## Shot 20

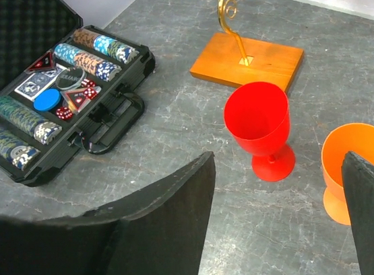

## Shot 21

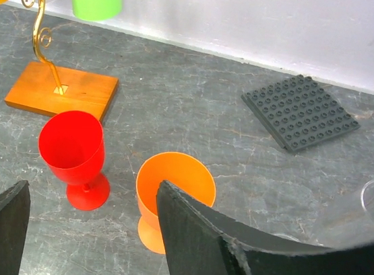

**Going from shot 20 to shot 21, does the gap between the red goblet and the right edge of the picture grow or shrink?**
grow

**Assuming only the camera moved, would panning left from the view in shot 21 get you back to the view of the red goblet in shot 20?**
yes

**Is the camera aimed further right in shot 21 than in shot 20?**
yes

